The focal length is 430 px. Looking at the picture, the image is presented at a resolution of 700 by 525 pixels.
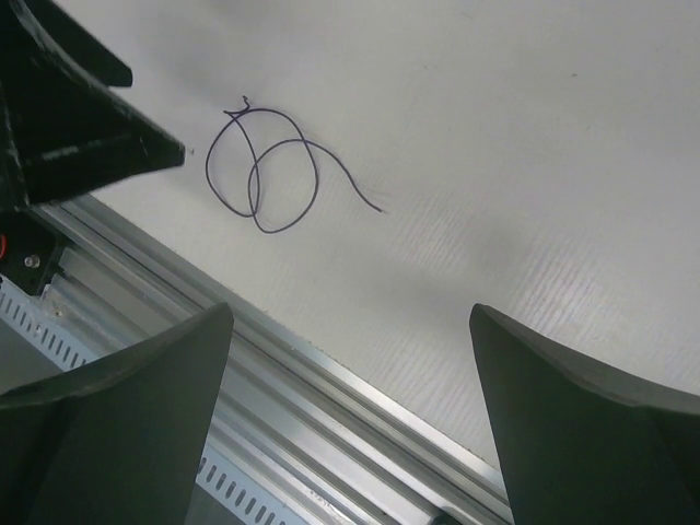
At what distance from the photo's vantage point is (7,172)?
0.551 ft

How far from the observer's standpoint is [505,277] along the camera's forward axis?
29.6 centimetres

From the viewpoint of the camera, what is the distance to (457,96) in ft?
0.99

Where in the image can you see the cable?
(254, 186)

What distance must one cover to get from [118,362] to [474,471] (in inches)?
11.38

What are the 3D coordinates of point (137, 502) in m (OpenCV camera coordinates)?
(-0.044, 0.048, 0.087)

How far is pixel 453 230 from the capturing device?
305 millimetres

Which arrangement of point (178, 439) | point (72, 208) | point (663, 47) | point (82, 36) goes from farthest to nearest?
point (72, 208), point (663, 47), point (82, 36), point (178, 439)

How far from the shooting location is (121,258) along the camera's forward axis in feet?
1.29

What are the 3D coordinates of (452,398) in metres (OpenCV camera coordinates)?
(0.073, 0.095, 0.309)

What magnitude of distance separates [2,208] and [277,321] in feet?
0.67

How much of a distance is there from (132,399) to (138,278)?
33.9cm

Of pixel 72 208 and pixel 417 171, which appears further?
pixel 72 208

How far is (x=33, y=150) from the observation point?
0.578 feet

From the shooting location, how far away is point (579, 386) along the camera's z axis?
8.0 cm

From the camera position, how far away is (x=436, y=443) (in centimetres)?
31.6

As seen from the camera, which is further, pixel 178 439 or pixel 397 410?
pixel 397 410

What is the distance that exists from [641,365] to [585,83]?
0.19 meters
